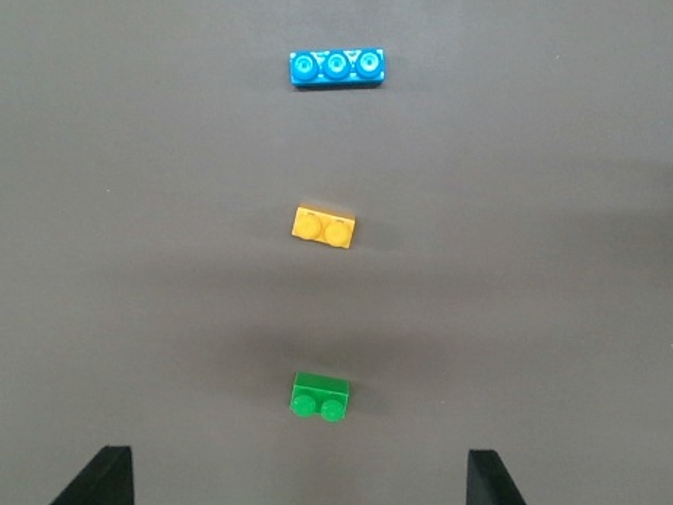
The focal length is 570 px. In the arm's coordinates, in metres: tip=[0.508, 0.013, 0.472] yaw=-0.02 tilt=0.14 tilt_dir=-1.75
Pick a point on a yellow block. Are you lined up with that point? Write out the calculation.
Yellow block: at (316, 225)
Where the gripper would land: (338, 205)
Gap right in the picture ≈ -0.024 m
Gap up in the picture ≈ -0.015 m
Picture right, in the arm's axes = (cos(yaw), sin(yaw)) = (cos(-0.02), sin(-0.02)) = (1.000, -0.020)
Picture up, in the arm's axes = (-sin(yaw), cos(yaw)) = (0.020, 1.000)
Move = gap right × picture right + gap up × picture up = -0.024 × (1.000, -0.020) + (-0.015) × (0.020, 1.000) = (-0.024, -0.015) m
Target = tip + move = (0.508, 0.013) + (-0.024, -0.015) = (0.484, -0.002) m
Distance to move = √((-0.024)² + (-0.015)²) = 0.028 m
Lined up (within 0.02 m)? 0.028 ≥ 0.02, so no
